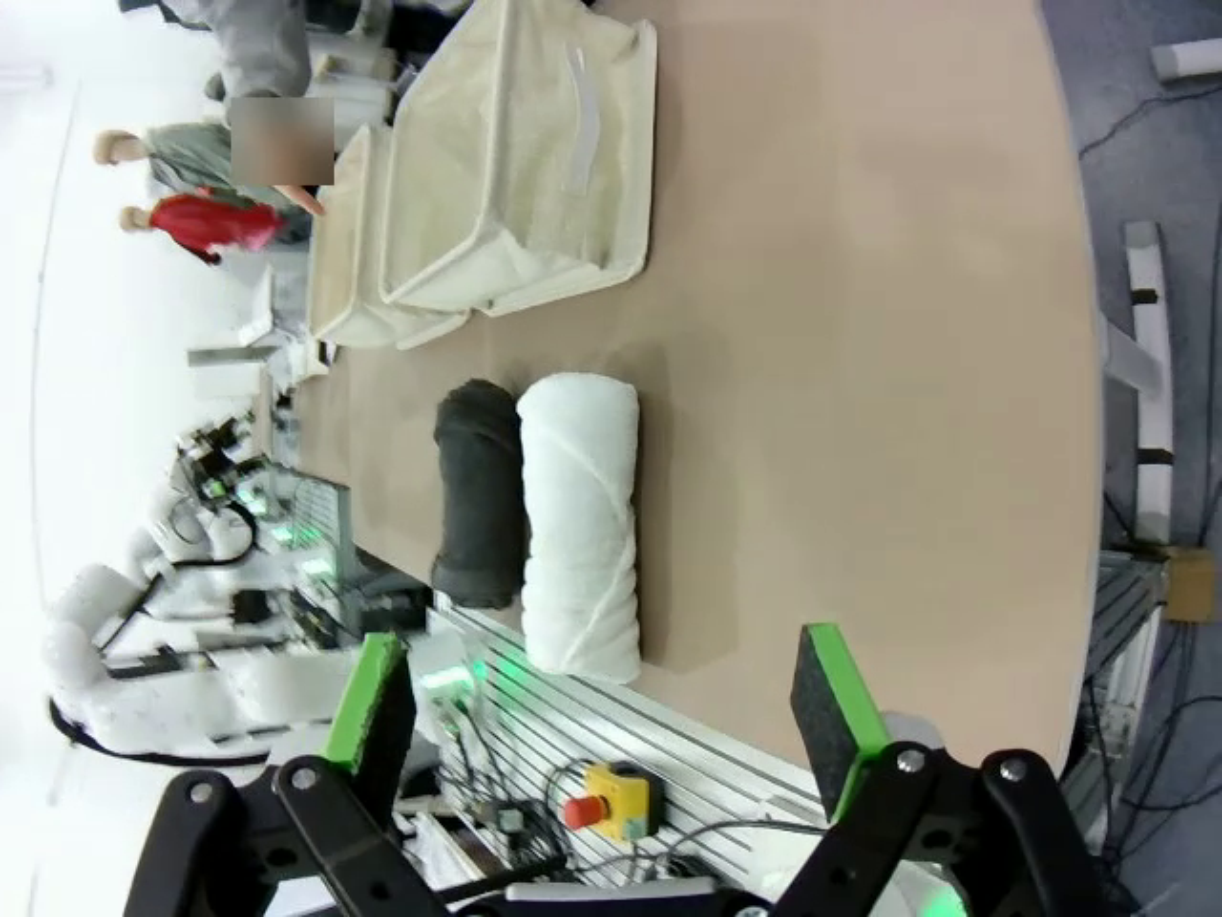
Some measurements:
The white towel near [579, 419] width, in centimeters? ~6.9 centimeters
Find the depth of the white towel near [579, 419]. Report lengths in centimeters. ~46.0 centimeters
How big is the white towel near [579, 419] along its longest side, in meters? ~0.204 meters
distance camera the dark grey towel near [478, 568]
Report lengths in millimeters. ~606 millimeters
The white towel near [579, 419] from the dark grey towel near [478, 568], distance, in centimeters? ~21.4 centimeters
